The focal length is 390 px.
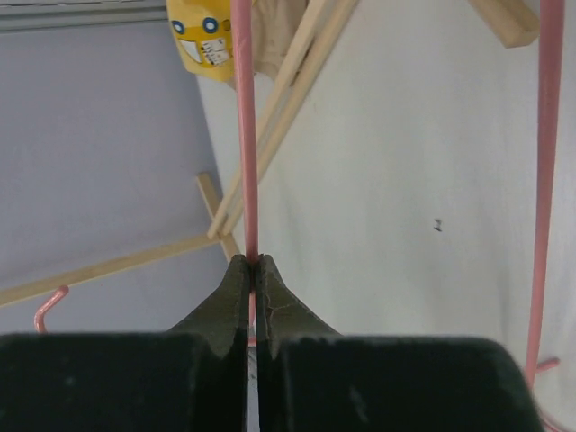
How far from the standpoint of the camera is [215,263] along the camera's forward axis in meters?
0.83

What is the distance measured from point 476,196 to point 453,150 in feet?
0.12

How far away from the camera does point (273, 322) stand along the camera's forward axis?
0.269 ft

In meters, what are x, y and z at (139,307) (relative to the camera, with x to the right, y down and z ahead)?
(-0.298, 0.183, 0.754)

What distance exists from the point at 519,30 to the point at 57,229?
705 mm

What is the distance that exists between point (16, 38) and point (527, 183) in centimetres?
73.6

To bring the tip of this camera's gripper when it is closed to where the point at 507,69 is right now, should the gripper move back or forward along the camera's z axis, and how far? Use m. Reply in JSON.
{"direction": "forward", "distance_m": 0.105}

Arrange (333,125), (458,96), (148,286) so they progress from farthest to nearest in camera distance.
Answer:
1. (148,286)
2. (333,125)
3. (458,96)

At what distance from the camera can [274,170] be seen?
1.773 feet

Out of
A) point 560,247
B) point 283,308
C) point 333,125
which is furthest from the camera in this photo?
point 333,125

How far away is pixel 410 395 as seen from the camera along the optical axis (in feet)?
0.10

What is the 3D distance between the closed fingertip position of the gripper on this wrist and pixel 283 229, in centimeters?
42.0

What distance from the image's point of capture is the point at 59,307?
677 mm

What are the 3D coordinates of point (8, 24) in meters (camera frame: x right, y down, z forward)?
(-0.445, -0.305, 0.582)

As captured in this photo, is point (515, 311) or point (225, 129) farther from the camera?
point (225, 129)

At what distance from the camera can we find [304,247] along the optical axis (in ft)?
1.74

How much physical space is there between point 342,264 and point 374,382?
1.442 feet

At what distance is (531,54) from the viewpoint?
241mm

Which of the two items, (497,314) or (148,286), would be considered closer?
(497,314)

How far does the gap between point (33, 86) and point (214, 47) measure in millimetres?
377

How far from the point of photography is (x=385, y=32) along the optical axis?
322mm

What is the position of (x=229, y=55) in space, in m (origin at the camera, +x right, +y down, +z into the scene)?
(-0.071, -0.194, 0.466)

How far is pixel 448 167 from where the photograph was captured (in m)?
0.31

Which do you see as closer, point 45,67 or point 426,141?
point 426,141

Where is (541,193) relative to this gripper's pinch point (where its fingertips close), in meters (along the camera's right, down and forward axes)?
(0.160, -0.031, 0.088)

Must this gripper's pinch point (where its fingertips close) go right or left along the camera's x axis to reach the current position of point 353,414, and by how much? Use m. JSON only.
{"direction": "right", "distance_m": 0.019}

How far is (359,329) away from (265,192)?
23.7 centimetres
